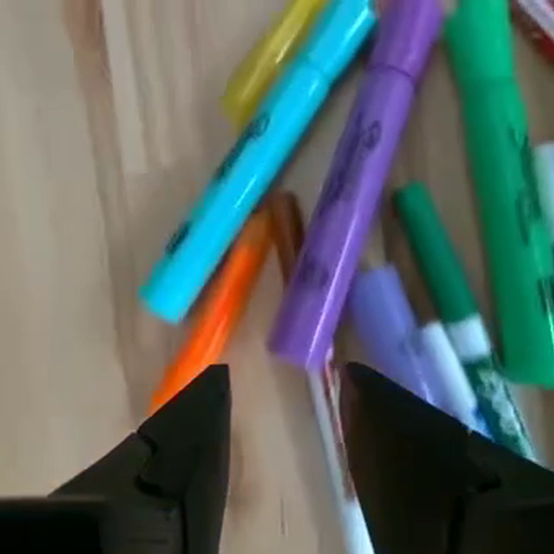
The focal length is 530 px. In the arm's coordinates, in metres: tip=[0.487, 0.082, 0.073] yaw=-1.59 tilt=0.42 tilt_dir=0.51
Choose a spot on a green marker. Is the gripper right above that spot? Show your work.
Green marker: at (515, 234)
Where the gripper would land: (311, 358)
Offset right in the image ≈ 0.058 m
Offset up in the image ≈ 0.036 m
Image right, in the arm's axes = (cos(yaw), sin(yaw)) = (cos(-1.59), sin(-1.59)) = (-0.019, -1.000)
Image up, in the arm's axes = (-sin(yaw), cos(yaw)) = (1.000, -0.019)
Move = offset right × image right + offset up × image up = 0.058 × (-0.019, -1.000) + 0.036 × (1.000, -0.019) = (0.035, -0.059) m
New position = tip + move = (0.487, 0.082) + (0.035, -0.059) = (0.522, 0.023) m
Length of the move = √(0.035² + (-0.059)²) = 0.069 m
Lined up (within 0.02 m)? 0.069 ≥ 0.02, so no
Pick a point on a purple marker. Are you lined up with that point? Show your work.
Purple marker: at (330, 244)
Where the gripper would land: (311, 358)
Offset right in the image ≈ 0.005 m
Offset up in the image ≈ 0.033 m
Image right, in the arm's axes = (cos(yaw), sin(yaw)) = (cos(-1.59), sin(-1.59)) = (-0.019, -1.000)
Image up, in the arm's axes = (-sin(yaw), cos(yaw)) = (1.000, -0.019)
Move = offset right × image right + offset up × image up = 0.005 × (-0.019, -1.000) + 0.033 × (1.000, -0.019) = (0.033, -0.006) m
New position = tip + move = (0.487, 0.082) + (0.033, -0.006) = (0.520, 0.076) m
Length of the move = √(0.033² + (-0.006)²) = 0.034 m
Lined up (within 0.02 m)? 0.034 ≥ 0.02, so no
